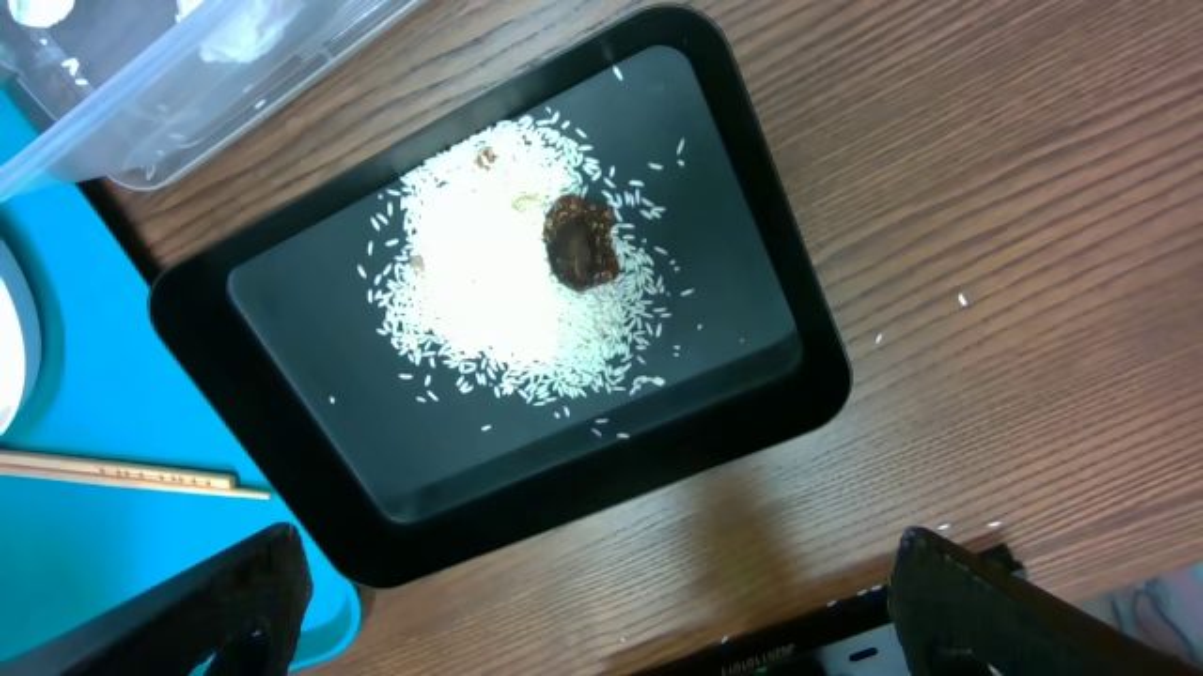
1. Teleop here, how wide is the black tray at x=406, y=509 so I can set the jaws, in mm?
198
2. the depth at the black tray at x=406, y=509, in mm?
346
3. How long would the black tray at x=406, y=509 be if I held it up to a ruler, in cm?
27.9
